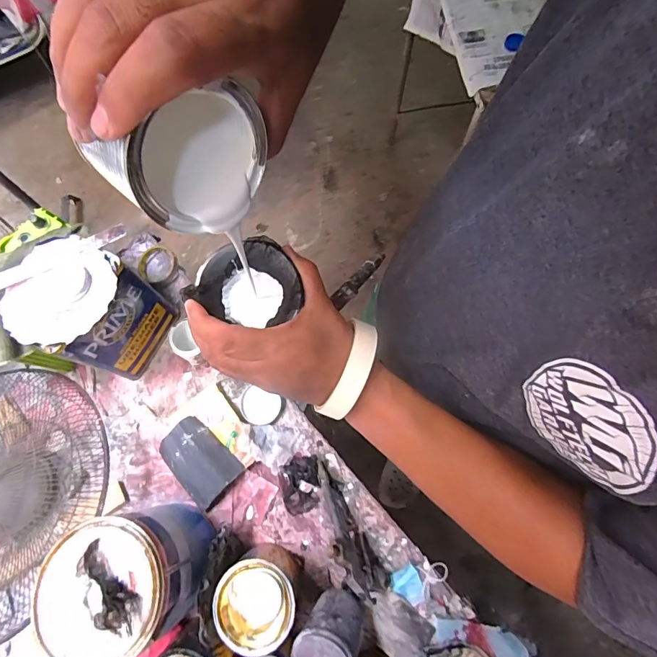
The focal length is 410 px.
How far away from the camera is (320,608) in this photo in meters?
0.568

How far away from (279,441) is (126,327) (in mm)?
324

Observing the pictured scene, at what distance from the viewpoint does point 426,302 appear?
0.371 m

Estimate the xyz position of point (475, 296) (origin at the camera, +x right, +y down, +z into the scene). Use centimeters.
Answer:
(11.6, -2.6, 33.4)

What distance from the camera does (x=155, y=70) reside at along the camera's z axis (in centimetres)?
13.7

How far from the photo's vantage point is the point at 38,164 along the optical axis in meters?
1.839

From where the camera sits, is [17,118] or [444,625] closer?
[444,625]

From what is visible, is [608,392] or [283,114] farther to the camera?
[608,392]

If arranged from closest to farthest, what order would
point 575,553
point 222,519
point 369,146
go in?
point 575,553
point 222,519
point 369,146

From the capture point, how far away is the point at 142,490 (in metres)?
0.708

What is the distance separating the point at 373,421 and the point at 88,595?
1.396 feet

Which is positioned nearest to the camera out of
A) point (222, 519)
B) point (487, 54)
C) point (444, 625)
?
point (444, 625)

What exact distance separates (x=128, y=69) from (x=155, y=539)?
1.773 feet

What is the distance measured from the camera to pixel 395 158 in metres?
1.802

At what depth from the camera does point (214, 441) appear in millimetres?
715

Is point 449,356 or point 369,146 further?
point 369,146

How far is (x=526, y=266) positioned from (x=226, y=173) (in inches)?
8.38

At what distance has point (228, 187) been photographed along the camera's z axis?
0.680 feet

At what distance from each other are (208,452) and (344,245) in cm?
116.0

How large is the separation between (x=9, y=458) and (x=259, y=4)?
34.57 inches

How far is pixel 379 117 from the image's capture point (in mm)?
1707

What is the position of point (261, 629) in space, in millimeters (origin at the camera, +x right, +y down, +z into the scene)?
(-88, 383, 528)

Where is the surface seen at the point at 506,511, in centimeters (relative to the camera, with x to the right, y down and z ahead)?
(13.4, 13.9, 32.6)
